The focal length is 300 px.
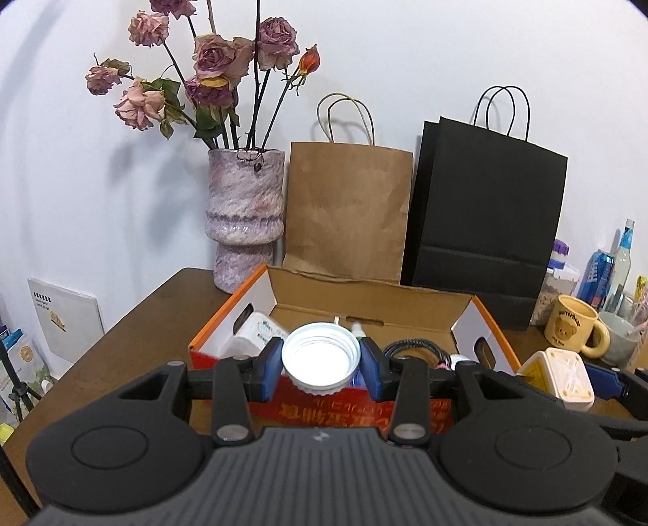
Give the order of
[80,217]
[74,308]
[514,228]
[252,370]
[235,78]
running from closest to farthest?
1. [252,370]
2. [235,78]
3. [514,228]
4. [80,217]
5. [74,308]

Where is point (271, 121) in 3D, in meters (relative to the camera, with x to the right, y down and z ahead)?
(-0.090, -0.263, 0.487)

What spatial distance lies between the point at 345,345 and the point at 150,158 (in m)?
0.621

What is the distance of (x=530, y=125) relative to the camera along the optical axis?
0.451 metres

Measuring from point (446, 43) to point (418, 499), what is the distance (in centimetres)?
63.6

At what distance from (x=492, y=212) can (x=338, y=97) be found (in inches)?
13.02

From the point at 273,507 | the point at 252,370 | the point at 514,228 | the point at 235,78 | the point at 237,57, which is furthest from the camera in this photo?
the point at 514,228

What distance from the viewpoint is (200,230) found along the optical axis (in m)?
0.597

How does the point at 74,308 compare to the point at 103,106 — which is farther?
the point at 74,308

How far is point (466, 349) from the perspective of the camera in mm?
386

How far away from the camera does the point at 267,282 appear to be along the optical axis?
45.5cm

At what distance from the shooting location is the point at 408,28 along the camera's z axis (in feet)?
1.350

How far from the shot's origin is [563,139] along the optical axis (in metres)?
0.447

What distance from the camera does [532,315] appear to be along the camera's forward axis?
48.7cm

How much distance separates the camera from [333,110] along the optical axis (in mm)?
492

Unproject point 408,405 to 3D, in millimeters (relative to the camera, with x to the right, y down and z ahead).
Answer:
(23, 36, 72)

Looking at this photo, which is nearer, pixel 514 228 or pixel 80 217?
pixel 514 228

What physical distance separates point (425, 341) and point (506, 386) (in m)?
0.322

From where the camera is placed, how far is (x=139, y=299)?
680 millimetres

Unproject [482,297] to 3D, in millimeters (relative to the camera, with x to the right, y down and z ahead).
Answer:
(276, 47, 467)

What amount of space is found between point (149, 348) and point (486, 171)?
550 millimetres

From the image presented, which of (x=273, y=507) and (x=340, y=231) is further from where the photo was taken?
(x=340, y=231)

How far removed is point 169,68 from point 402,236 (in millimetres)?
580
